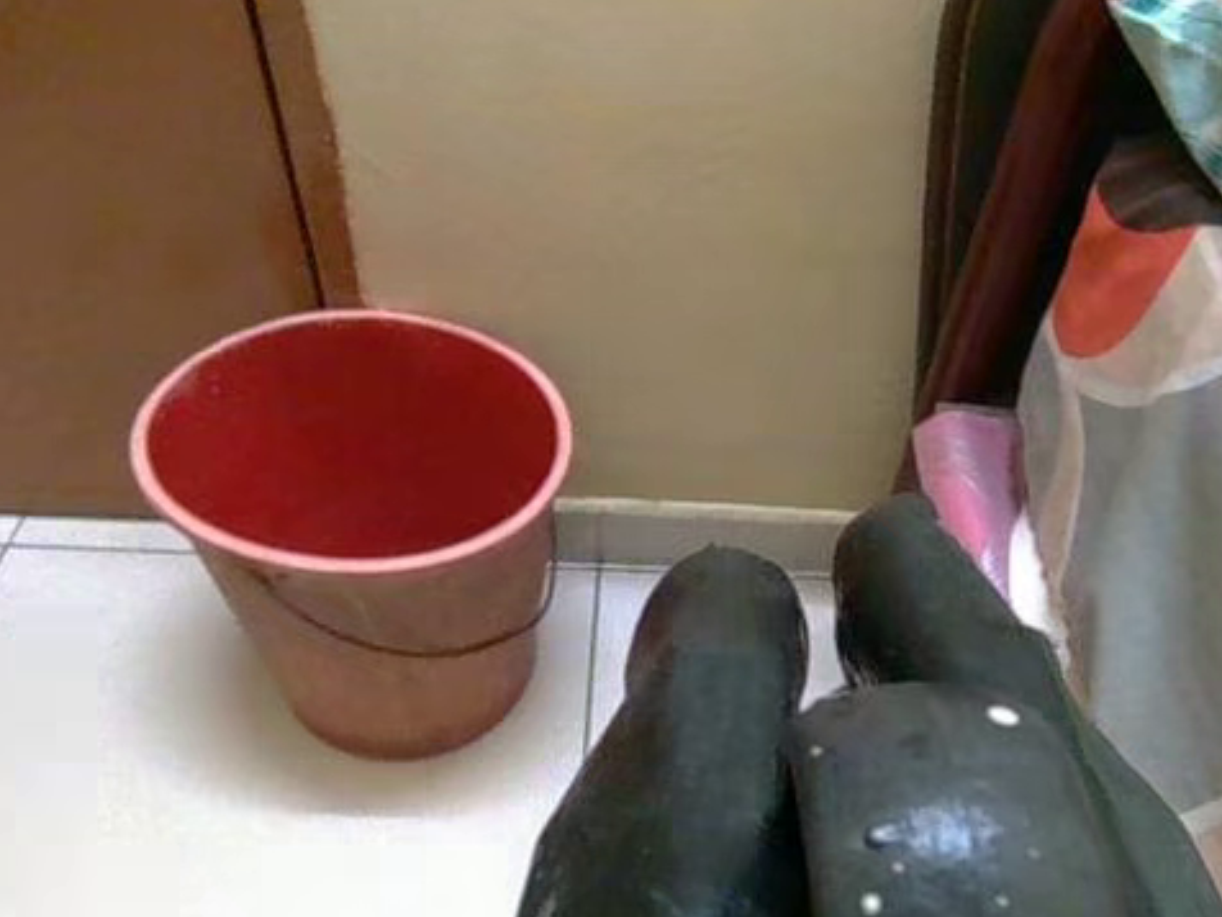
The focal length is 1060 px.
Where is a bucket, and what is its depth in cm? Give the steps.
Pixel: (358, 466)
Opposite edges: (269, 324), (522, 692)
Size in the image = √((522 − 269)² + (692 − 324)²) = 447 px
Physical size ≈ 34.6 cm
Distance = focal length × physical size / size in the image = 1060 × 34.6 / 447 = 82.0 cm
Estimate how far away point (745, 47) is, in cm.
68.7
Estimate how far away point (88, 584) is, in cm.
95.0
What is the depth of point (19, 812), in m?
0.811
